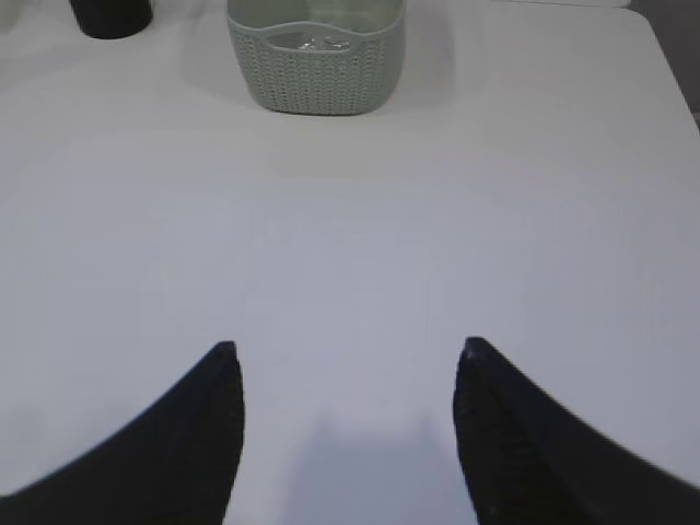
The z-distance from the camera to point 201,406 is 89 mm.
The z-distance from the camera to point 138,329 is 366 mm.
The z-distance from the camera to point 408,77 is 540 mm.
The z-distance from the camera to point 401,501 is 303 mm.
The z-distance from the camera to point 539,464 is 74 mm.
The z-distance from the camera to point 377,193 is 444 mm.
